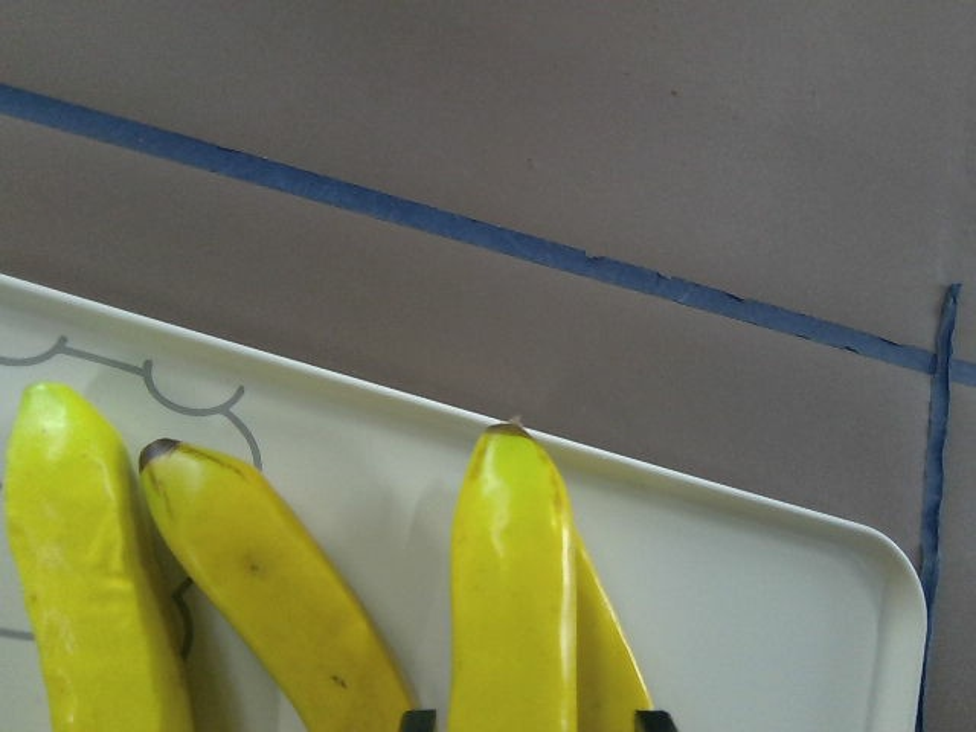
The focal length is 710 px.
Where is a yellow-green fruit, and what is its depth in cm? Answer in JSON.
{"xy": [513, 560], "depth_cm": 18.4}
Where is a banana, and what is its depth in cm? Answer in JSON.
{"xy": [80, 537], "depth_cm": 18.6}
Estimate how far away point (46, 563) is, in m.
0.184
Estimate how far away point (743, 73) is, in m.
0.300
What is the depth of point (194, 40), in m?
0.245
